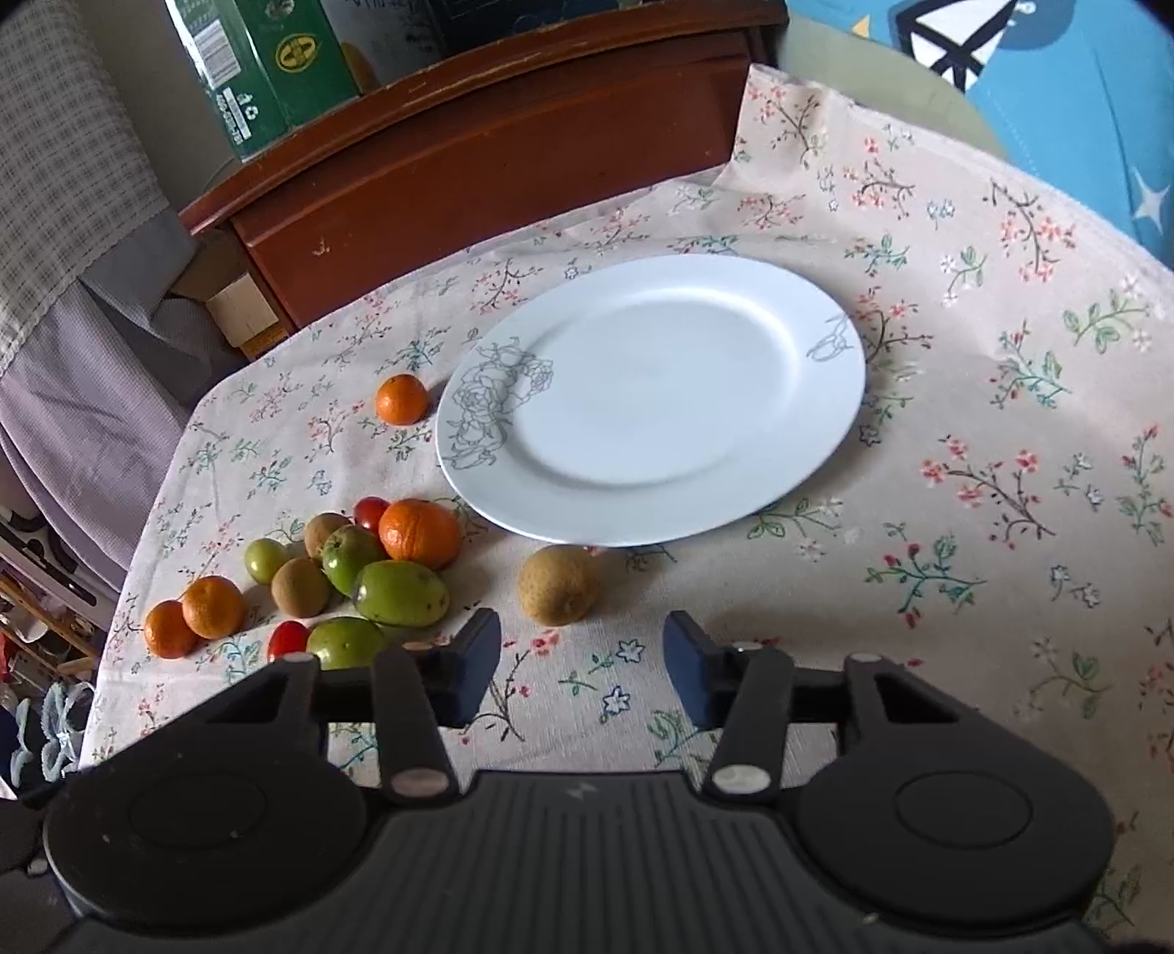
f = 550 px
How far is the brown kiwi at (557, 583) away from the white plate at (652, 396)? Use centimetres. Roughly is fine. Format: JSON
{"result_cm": 11}

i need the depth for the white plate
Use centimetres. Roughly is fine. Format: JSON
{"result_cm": 25}

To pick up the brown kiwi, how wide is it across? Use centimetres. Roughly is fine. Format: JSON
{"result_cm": 3}

